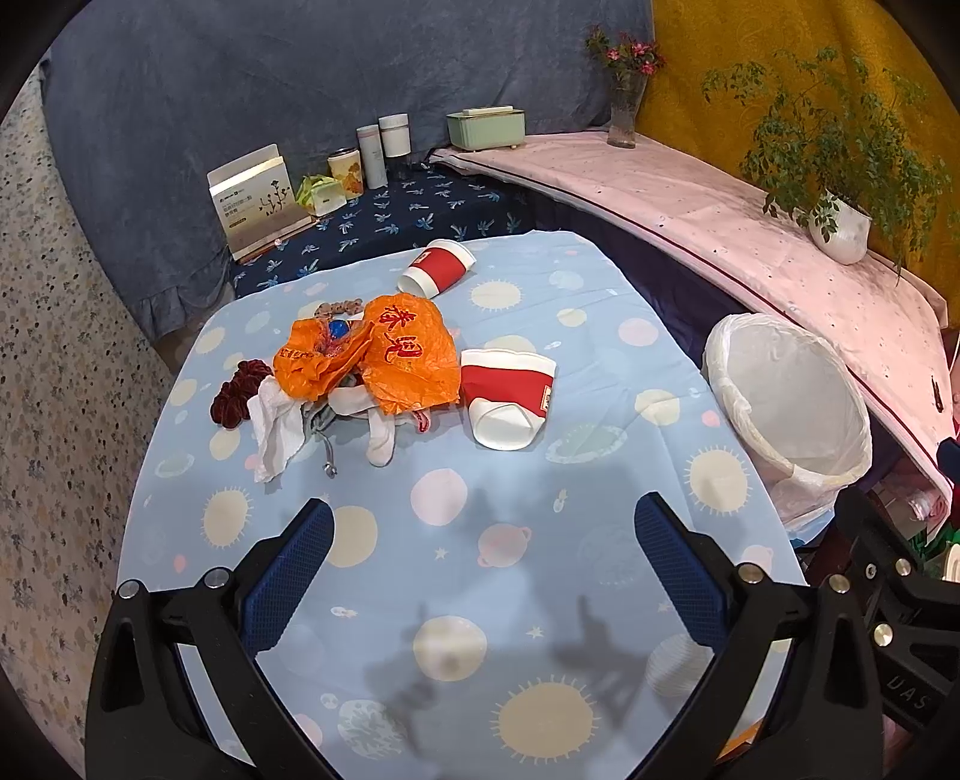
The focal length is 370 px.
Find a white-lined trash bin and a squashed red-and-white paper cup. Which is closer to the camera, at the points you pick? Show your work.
White-lined trash bin: pixel (791, 408), depth: about 40.5 cm
Squashed red-and-white paper cup: pixel (507, 398), depth: about 29.7 cm
Compare the depths: 29.7 < 40.5
Closer to the camera: squashed red-and-white paper cup
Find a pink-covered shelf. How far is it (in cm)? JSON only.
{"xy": [749, 221], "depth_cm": 55.7}
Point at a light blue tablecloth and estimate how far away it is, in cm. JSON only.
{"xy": [540, 600], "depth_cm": 22.4}
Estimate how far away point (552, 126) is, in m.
1.020
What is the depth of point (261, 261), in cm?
66.8
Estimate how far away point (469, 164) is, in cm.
82.9
